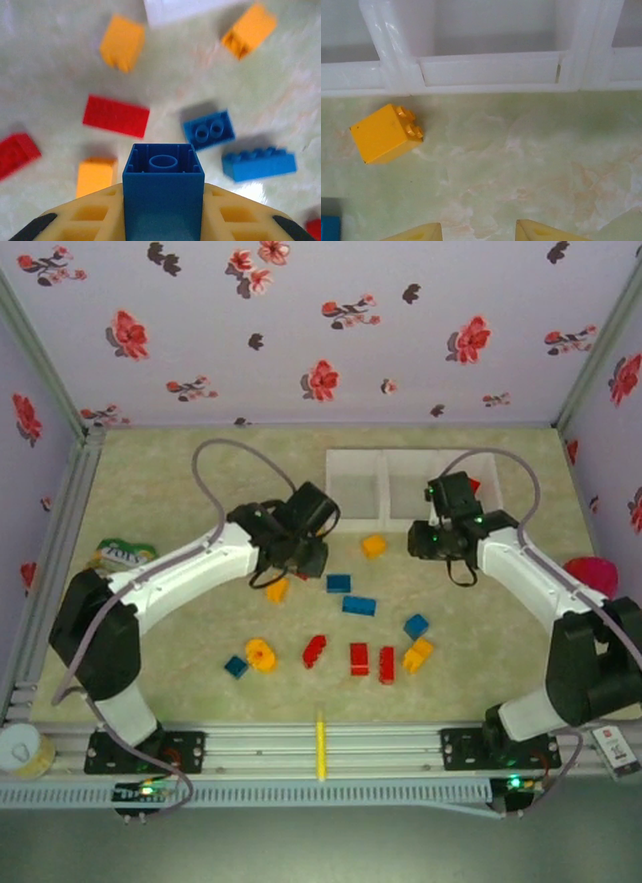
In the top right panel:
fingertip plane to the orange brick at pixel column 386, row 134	4 in.
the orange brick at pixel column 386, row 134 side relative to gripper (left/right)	Left.
